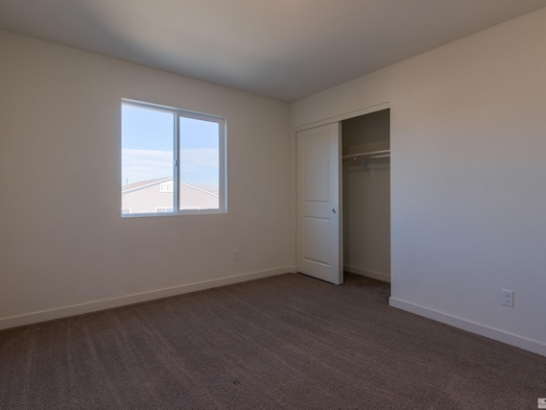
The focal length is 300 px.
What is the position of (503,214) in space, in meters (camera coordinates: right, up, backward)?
(1.81, -0.08, -2.34)

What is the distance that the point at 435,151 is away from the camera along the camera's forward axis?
276 cm

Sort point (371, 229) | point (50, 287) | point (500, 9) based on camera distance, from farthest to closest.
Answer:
point (371, 229), point (50, 287), point (500, 9)

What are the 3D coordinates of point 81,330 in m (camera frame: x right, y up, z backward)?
(-1.61, -1.05, -2.48)

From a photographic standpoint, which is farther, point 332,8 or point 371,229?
point 371,229

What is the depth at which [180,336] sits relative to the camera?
7.88ft

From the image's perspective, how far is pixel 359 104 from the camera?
3443mm

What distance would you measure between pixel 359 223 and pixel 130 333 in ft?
10.6

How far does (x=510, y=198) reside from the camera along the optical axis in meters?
2.30

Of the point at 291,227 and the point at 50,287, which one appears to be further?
the point at 291,227

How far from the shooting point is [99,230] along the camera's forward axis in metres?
2.92

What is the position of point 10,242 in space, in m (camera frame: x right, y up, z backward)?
(-2.24, -0.32, -2.53)

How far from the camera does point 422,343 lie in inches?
90.4

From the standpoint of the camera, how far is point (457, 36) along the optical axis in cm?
255

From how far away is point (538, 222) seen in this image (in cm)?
217

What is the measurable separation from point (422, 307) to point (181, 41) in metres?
3.33

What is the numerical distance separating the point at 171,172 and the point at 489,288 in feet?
10.8

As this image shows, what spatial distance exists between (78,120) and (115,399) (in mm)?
2414

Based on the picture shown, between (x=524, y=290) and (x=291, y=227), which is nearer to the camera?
(x=524, y=290)

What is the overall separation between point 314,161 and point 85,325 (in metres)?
3.15

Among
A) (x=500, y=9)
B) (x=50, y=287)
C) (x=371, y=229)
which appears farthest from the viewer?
(x=371, y=229)

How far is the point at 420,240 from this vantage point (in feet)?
9.48

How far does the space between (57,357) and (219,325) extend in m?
1.17
